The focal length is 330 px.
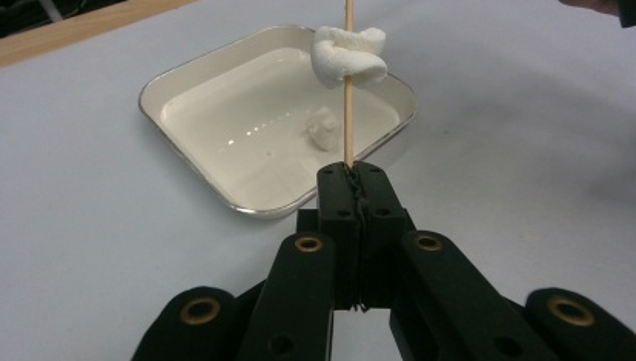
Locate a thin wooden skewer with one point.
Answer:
[347, 111]

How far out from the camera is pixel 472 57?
29.2cm

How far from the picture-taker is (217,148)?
22.1 centimetres

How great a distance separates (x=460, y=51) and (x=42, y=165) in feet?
1.09

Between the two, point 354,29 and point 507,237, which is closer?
point 507,237

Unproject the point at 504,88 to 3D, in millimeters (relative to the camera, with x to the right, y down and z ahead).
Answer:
(150, -74, 267)

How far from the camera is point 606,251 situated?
0.18 m

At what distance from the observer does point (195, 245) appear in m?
0.18

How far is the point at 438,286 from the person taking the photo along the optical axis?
6.0 cm

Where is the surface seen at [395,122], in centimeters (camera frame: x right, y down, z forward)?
(5.5, -4.2, 23.8)

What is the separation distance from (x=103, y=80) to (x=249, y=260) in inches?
8.06

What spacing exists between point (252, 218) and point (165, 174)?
0.07 m

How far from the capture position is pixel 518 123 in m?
0.24

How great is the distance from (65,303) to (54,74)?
0.676 ft

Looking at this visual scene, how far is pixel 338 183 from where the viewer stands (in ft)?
0.31

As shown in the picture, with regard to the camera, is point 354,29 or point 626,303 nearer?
point 626,303

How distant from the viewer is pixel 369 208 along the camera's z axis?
0.264 feet

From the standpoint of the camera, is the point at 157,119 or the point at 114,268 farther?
the point at 157,119
